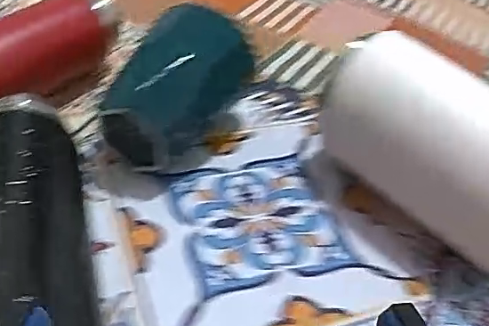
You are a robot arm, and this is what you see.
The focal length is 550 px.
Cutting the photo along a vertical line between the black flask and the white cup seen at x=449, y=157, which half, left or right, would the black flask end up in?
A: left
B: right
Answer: A
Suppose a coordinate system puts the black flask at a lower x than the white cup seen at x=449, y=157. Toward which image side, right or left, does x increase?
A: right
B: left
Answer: A
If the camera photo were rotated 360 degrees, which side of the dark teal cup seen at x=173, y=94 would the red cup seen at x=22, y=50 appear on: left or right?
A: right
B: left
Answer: B
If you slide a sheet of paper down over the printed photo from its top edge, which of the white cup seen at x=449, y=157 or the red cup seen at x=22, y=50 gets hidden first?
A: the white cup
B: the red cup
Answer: B
